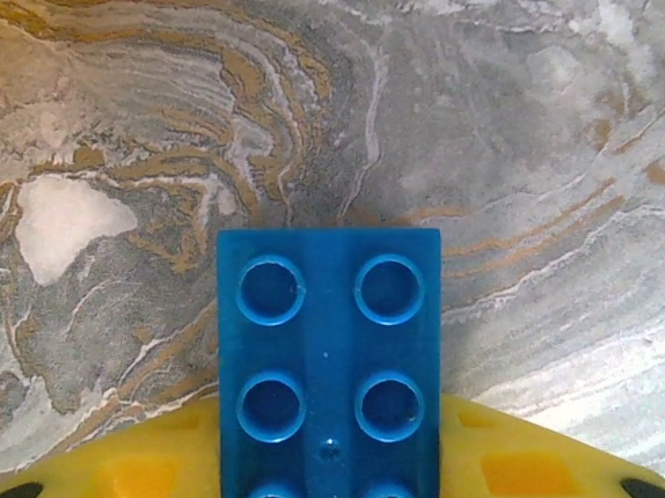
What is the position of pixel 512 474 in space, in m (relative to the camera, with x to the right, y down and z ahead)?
(0.024, 0.030, 0.071)

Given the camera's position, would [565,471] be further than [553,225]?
No

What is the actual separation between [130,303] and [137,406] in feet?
0.061

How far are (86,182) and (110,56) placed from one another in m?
0.023

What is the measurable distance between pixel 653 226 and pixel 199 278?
0.082m

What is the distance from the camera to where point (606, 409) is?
98mm

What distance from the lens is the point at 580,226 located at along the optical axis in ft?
0.315

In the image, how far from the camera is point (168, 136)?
93 mm

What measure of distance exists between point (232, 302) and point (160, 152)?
0.035m

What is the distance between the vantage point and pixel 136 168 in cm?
9.4

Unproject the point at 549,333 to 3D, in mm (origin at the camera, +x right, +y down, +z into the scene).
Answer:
(39, 15, 97)

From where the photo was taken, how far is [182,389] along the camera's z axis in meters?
0.096

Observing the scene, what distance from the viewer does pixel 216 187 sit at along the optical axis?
0.309ft

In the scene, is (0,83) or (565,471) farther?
(0,83)

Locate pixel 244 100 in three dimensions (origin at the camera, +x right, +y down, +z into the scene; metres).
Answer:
(-0.016, -0.026, 0.093)

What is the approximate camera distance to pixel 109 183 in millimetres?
94

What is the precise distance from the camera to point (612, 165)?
0.096 meters

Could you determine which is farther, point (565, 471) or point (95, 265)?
point (95, 265)

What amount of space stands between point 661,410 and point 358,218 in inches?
2.57

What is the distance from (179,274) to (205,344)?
0.044 feet

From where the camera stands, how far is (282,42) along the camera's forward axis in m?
0.093
